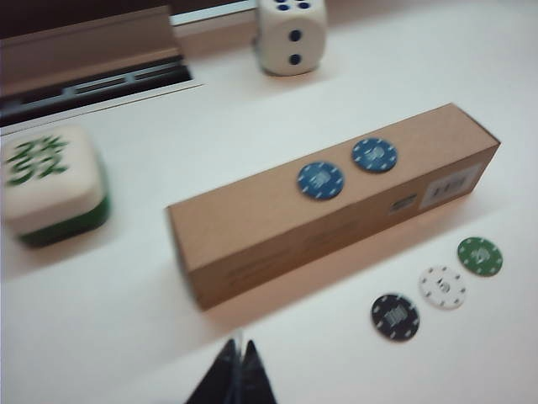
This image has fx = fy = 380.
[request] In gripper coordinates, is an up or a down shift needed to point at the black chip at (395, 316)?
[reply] down
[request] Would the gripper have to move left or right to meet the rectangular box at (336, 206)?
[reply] right
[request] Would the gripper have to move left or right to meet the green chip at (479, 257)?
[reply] right
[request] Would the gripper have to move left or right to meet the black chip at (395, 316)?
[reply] right
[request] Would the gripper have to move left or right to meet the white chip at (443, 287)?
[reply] right
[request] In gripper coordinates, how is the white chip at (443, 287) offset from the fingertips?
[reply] right by 6.0 inches, down by 5.7 inches and forward by 7.6 inches
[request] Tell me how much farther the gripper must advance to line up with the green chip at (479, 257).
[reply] about 8.6 inches
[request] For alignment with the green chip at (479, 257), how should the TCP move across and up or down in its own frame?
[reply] right by 7.6 inches and down by 5.2 inches
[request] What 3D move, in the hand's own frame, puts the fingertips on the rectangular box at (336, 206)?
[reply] right by 2.2 inches, down by 2.8 inches and forward by 7.9 inches
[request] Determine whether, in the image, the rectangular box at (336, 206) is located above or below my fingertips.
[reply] above
